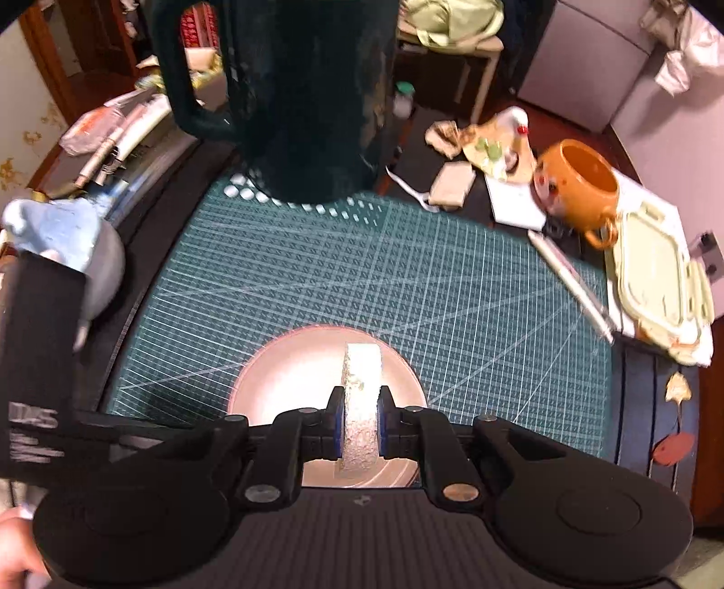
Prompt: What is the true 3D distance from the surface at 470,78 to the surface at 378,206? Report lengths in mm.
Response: 1195 mm

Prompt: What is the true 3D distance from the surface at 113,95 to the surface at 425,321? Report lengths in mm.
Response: 2211 mm

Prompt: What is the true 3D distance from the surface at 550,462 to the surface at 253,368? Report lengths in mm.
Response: 167 mm

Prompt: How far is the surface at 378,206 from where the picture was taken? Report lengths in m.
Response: 0.322 m

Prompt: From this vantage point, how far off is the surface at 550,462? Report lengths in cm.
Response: 6.0 cm

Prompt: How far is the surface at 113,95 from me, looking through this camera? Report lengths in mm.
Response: 1234 mm

